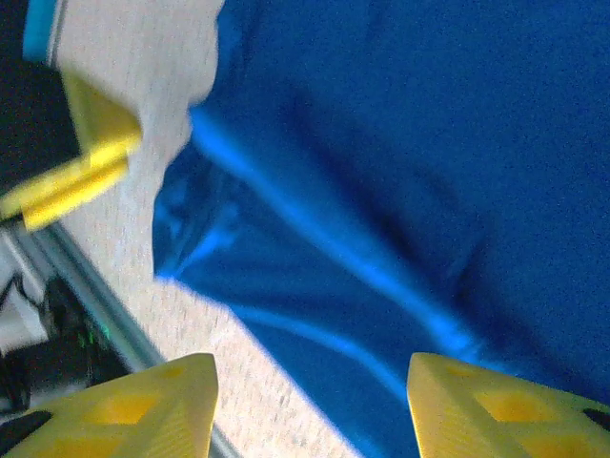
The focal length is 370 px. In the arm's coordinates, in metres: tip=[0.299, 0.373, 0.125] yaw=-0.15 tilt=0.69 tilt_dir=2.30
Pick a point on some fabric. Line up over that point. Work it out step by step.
Fabric: at (386, 188)
Where the gripper would land: (421, 300)
Gap right in the image ≈ -0.022 m
Gap up in the image ≈ 0.053 m
Image right, in the arm's axes = (cos(yaw), sin(yaw)) = (cos(-0.15), sin(-0.15)) = (0.989, -0.149)
Image up, in the arm's axes = (-sin(yaw), cos(yaw)) = (0.149, 0.989)
Move = gap right × image right + gap up × image up = -0.022 × (0.989, -0.149) + 0.053 × (0.149, 0.989) = (-0.014, 0.056) m
New position = tip + move = (0.299, 0.373) + (-0.014, 0.056) = (0.285, 0.429) m
Distance to move = √((-0.014)² + 0.056²) = 0.058 m
Already lined up (within 0.02 m)? 0.058 ≥ 0.02, so no
